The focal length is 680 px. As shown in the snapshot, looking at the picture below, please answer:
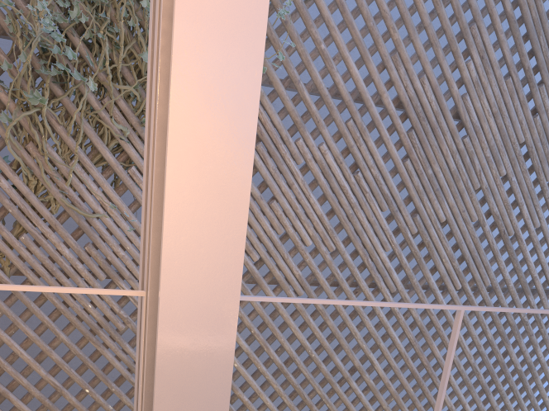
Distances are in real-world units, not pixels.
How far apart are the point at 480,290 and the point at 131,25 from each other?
2.14 m

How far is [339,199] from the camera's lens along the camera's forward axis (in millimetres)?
3267

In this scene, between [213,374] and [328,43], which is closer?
[213,374]

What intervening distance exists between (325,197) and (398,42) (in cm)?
66

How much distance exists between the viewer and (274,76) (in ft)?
10.0

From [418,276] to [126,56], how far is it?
287 centimetres

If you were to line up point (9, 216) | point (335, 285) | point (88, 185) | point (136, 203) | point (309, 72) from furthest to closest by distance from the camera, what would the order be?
point (9, 216) → point (335, 285) → point (309, 72) → point (136, 203) → point (88, 185)

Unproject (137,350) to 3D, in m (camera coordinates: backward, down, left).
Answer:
(-1.34, 0.27, 0.27)

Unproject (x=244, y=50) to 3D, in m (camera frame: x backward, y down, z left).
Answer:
(-1.24, -0.22, 0.05)

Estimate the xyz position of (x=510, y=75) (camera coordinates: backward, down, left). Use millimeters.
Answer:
(-3686, -539, -1082)

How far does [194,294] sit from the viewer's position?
4.03ft

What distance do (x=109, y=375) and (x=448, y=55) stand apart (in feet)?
9.41

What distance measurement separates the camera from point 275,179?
10.2ft

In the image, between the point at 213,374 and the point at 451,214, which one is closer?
the point at 213,374

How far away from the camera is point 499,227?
3760 millimetres

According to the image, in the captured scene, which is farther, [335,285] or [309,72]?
[335,285]

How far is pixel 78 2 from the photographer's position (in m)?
2.62

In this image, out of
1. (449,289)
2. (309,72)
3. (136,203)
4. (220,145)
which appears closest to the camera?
(220,145)

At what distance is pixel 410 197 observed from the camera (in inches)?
137

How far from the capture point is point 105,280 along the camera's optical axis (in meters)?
4.14

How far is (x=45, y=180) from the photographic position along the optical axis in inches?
103

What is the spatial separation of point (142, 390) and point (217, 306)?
234mm

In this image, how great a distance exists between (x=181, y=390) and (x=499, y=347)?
3.13 m
